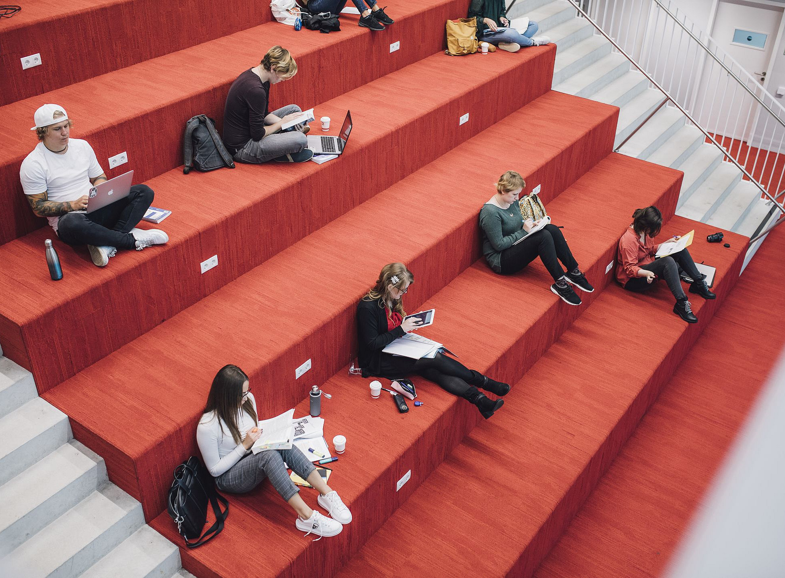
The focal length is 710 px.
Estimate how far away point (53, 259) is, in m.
3.717
